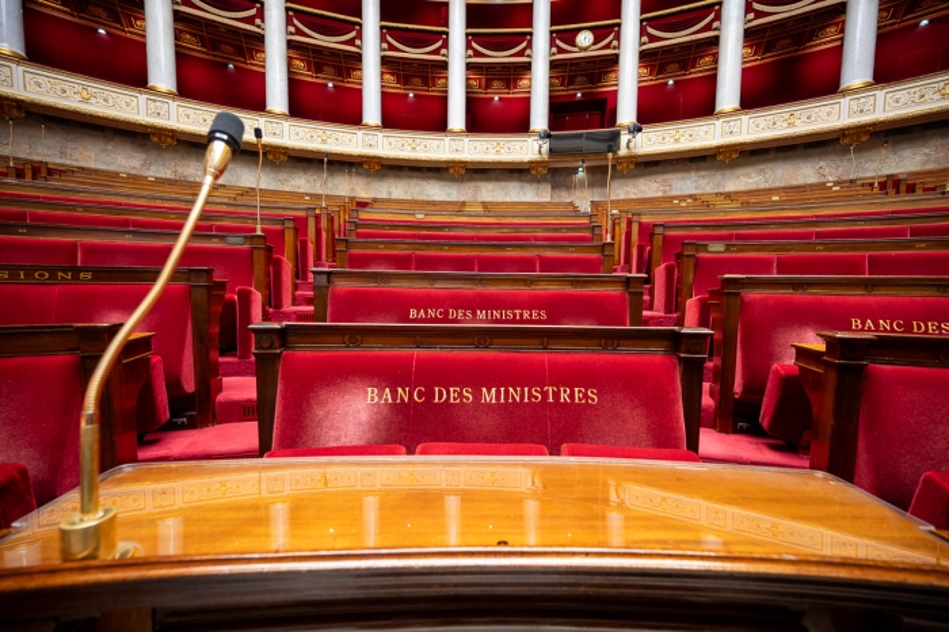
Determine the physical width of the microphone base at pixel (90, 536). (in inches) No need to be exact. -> 2 in
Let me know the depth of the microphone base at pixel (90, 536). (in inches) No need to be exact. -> 18 in
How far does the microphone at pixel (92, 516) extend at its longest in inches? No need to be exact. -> 17 in
